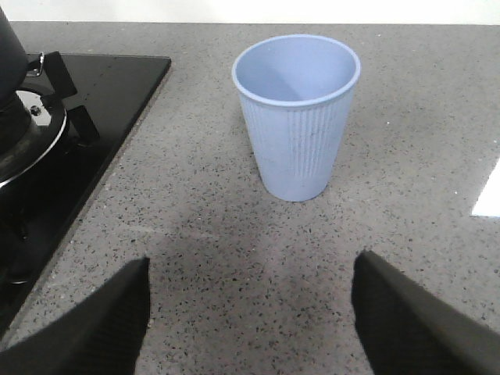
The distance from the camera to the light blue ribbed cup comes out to 229 millimeters.
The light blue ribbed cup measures 74 millimeters across.
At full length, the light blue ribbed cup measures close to 116 millimeters.
